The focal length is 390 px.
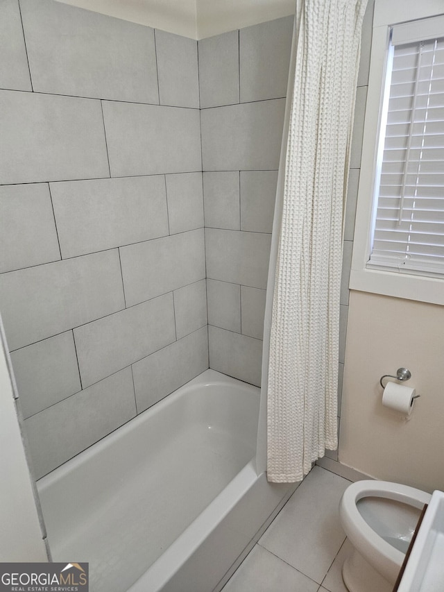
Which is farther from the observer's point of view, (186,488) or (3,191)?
(186,488)

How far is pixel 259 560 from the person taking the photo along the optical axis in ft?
5.40

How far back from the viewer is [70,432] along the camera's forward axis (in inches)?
65.2

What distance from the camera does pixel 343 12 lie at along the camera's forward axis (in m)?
1.28

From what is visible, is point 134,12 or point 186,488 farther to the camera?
point 186,488

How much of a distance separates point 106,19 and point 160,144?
490 mm

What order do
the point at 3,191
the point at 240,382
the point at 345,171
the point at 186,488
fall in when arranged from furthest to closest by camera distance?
1. the point at 240,382
2. the point at 186,488
3. the point at 345,171
4. the point at 3,191

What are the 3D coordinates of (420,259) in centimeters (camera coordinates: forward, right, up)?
(153, 78, 14)

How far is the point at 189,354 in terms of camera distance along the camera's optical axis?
221 cm

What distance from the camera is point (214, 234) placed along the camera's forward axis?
2.08m

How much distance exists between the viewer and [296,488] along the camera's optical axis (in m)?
1.98

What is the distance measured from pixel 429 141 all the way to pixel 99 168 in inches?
48.8

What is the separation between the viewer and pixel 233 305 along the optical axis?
2137 mm

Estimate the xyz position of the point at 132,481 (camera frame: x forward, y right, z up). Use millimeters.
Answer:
(1880, -431, -899)

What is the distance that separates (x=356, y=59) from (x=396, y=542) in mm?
1804

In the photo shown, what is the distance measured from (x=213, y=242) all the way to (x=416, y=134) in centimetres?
106

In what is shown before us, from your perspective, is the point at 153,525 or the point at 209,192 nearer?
the point at 153,525

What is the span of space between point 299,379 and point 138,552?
96 centimetres

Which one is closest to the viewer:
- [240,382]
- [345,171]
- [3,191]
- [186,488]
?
[3,191]

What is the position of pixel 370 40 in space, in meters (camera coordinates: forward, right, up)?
(1.38, 0.53, 0.91)

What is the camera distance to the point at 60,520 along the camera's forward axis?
1620mm

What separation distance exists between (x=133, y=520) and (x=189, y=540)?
50cm

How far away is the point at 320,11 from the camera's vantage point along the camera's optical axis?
48.2 inches
